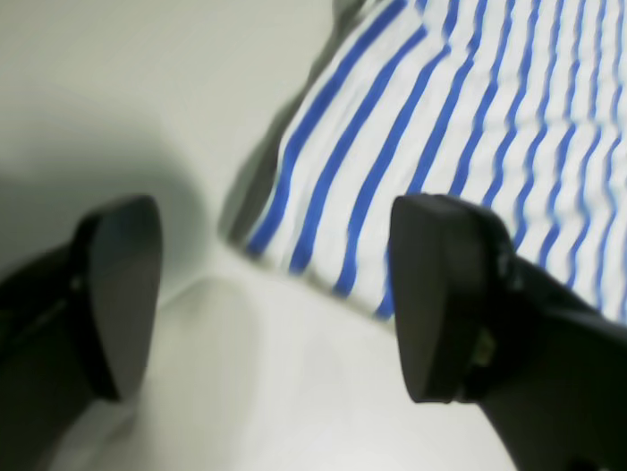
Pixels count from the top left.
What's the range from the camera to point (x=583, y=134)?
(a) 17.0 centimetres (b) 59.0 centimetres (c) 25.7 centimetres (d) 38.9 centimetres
c
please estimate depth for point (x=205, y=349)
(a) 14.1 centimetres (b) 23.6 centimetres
a
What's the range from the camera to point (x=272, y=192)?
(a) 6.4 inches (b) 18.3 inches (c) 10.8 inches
a
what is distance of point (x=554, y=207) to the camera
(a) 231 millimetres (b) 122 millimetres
a
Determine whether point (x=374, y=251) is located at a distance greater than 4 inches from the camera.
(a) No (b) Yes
b
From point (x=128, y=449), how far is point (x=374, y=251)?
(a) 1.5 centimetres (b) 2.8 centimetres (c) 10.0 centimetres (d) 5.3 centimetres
c
